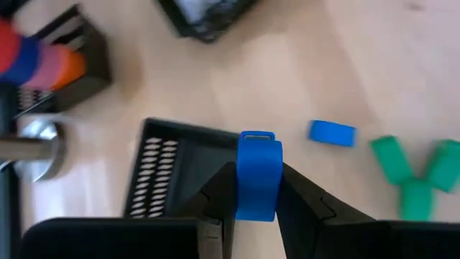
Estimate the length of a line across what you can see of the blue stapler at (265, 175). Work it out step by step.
True size ≈ 1.7 cm
Opposite edges: (236, 175), (281, 176)
Apparent size = √((281 − 236)² + (176 − 175)²) = 45 px
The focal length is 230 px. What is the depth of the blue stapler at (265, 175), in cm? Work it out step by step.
Depth = focal length × true size ÷ apparent size = 230 × 1.7 ÷ 45 = 8.7 cm
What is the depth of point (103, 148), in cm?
32.9
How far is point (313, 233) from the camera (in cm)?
6.4
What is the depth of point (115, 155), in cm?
31.9
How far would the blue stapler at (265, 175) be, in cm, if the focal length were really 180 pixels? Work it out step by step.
Depth = focal length × true size ÷ apparent size = 180 × 1.7 ÷ 45 = 6.8 cm
